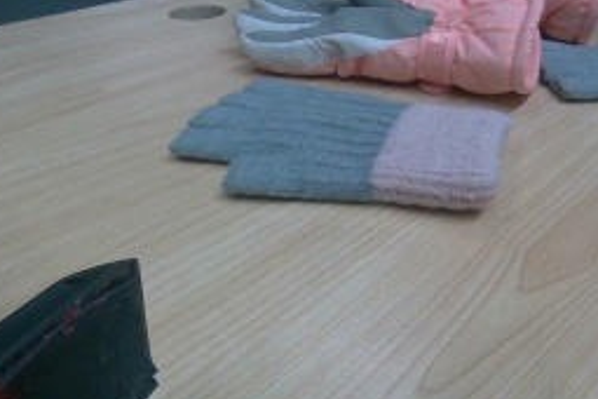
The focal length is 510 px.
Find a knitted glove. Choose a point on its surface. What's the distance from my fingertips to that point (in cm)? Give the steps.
Where the fingertips would meet: pixel (392, 297), depth ≈ 11.4 cm
Knitted glove: pixel (313, 144), depth ≈ 24.2 cm
Forward = object depth - fingertip depth = 24.2 - 11.4 = 12.8 cm
Right of the fingertips ≈ -2.7 cm
Down from the fingertips ≈ -6.4 cm
Distance = sqrt(forward^2 + right^2 + down^2) = sqrt(12.8^2 + (-2.7)^2 + (-6.4)^2) = 14.6 cm
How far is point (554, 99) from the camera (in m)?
0.31
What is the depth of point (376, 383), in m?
0.15
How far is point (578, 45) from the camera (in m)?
0.38
